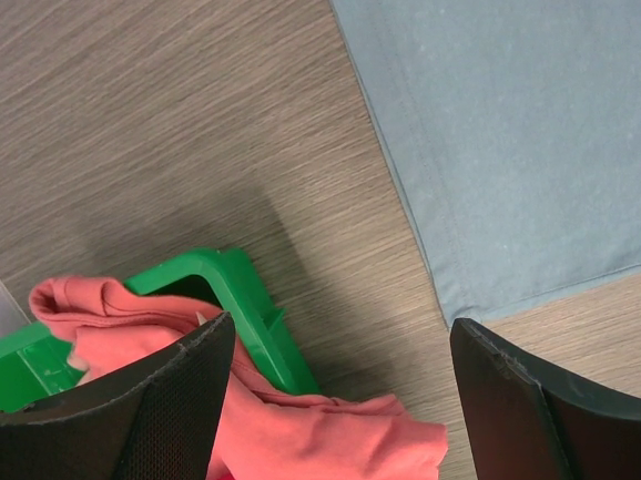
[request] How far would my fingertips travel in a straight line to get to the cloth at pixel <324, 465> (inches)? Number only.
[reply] 4.4
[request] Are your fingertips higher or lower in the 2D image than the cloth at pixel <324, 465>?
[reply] higher
